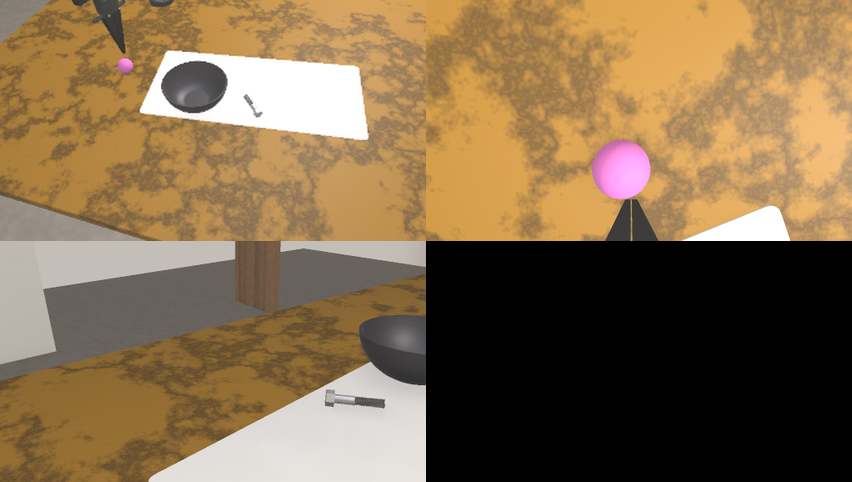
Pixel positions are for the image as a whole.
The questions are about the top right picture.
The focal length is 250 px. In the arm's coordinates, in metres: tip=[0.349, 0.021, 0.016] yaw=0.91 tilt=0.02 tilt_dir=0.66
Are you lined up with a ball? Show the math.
Ball: at (621, 169)
Going straight down, the gripper lands at: (630, 187)
Offset right in the image ≈ -0.005 m
Offset up in the image ≈ 0.014 m
Image right, in the arm's axes = (cos(yaw), sin(yaw)) = (cos(0.91), sin(0.91)) = (0.614, 0.790)
Image up, in the arm's axes = (-sin(yaw), cos(yaw)) = (-0.790, 0.614)
Move = offset right * image right + offset up * image up = -0.005 * (0.614, 0.790) + 0.014 * (-0.790, 0.614) = (-0.014, 0.005) m
Goal = tip + move = (0.349, 0.021) + (-0.014, 0.005) = (0.335, 0.026) m
Distance to move = sqrt((-0.014)^2 + 0.005^2) = 0.015 m
Lined up (within 0.02 m)? 0.015 < 0.02, so yes
